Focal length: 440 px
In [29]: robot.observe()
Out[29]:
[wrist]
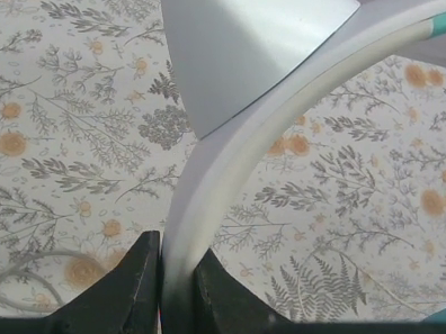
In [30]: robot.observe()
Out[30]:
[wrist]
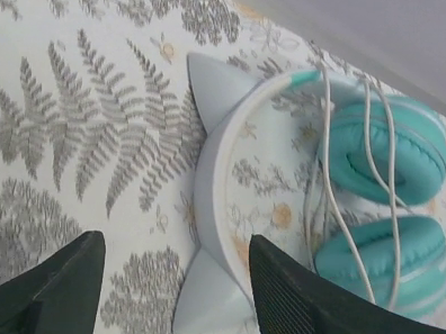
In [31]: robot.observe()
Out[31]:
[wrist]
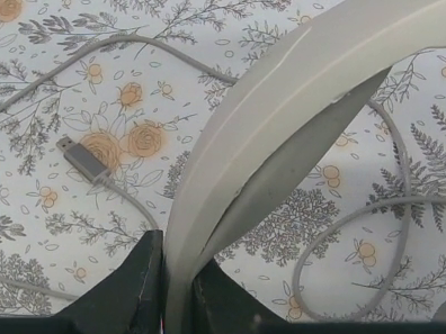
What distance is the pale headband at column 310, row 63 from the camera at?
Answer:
about 9.2 cm
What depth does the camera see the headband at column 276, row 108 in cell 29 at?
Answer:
about 10.4 cm
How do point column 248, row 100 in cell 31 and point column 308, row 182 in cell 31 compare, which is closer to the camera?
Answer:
point column 248, row 100 in cell 31
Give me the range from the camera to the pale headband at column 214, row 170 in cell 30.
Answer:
about 25.1 cm
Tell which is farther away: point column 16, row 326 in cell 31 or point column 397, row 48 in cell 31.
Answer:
point column 397, row 48 in cell 31
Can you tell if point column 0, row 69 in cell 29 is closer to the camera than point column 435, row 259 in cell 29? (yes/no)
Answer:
yes
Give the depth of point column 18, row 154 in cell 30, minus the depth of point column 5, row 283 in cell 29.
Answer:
-21.1 cm
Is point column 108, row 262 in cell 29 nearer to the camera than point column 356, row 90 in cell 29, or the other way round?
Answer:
point column 108, row 262 in cell 29
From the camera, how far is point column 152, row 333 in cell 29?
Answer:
about 10.2 cm
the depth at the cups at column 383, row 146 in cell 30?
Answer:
about 28.8 cm
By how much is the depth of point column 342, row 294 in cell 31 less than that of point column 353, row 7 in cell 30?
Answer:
5.1 cm
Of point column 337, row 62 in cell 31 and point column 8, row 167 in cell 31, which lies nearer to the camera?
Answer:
point column 337, row 62 in cell 31
